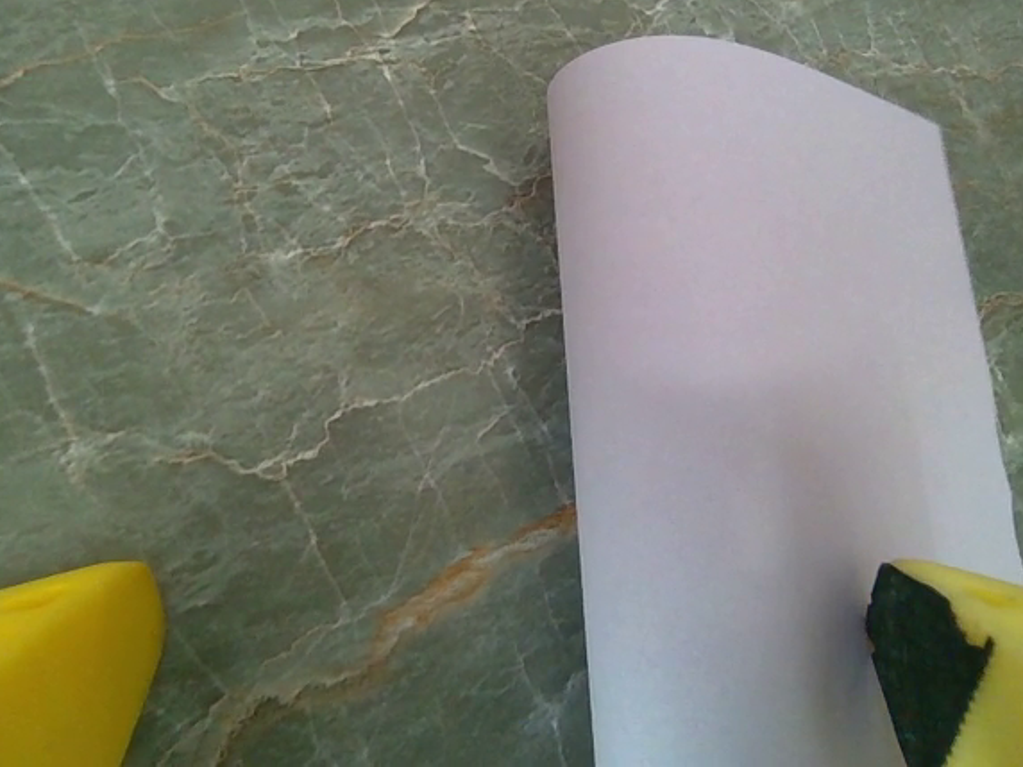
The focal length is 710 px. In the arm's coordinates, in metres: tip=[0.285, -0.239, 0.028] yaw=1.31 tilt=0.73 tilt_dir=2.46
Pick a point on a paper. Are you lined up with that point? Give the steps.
Paper: pixel (769, 410)
Going straight down, the gripper lands at: (482, 583)
Error right in the picture ≈ 0.032 m
Error up in the picture ≈ 0.024 m
Picture right, in the arm's axes = (cos(yaw), sin(yaw)) = (cos(1.31), sin(1.31)) = (0.258, 0.966)
Picture up, in the arm's axes = (-sin(yaw), cos(yaw)) = (-0.966, 0.258)
Move = error right × picture right + error up × picture up = 0.032 × (0.258, 0.966) + 0.024 × (-0.966, 0.258) = (-0.015, 0.037) m
Target = tip + move = (0.285, -0.239) + (-0.015, 0.037) = (0.270, -0.202) m
Length of the move = √((-0.015)² + 0.037²) = 0.040 m
Lined up (within 0.02 m)? 0.040 ≥ 0.02, so no
